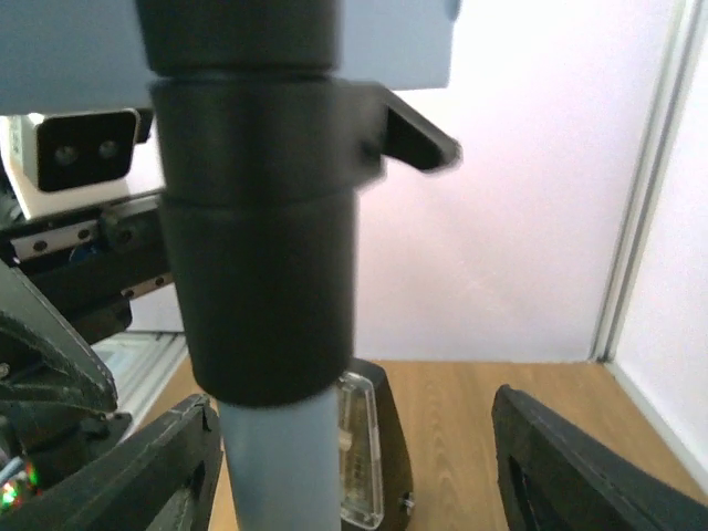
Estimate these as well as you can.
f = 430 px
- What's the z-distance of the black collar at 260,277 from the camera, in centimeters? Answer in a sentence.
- Its depth is about 6.8 cm.
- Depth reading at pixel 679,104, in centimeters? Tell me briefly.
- Maybe 57.0 cm.
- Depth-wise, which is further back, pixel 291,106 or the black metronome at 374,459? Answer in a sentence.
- I think the black metronome at 374,459.
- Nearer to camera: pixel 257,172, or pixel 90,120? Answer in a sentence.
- Pixel 257,172 is nearer the lens.
